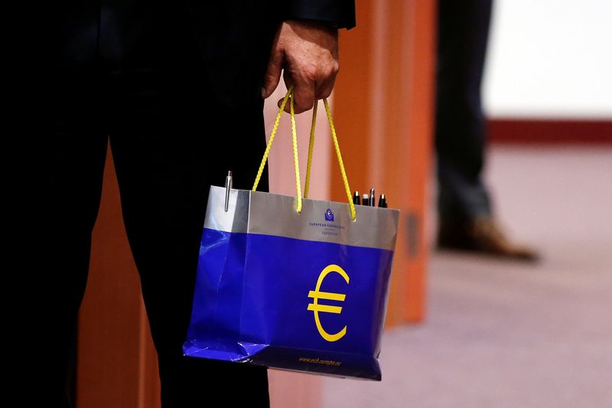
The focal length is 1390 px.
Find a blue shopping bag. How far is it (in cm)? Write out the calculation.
Pixel: (291, 283)
Edges: (197, 274), (385, 290)
Size in the image = √((385 − 197)² + (290 − 274)²) = 189 px
Actual size ≈ 23.0 cm
Depth = focal length × actual size / size in the image = 1390 × 23.0 / 189 = 169.2 cm
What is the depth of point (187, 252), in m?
1.687
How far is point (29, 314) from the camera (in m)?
1.681
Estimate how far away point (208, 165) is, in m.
1.682
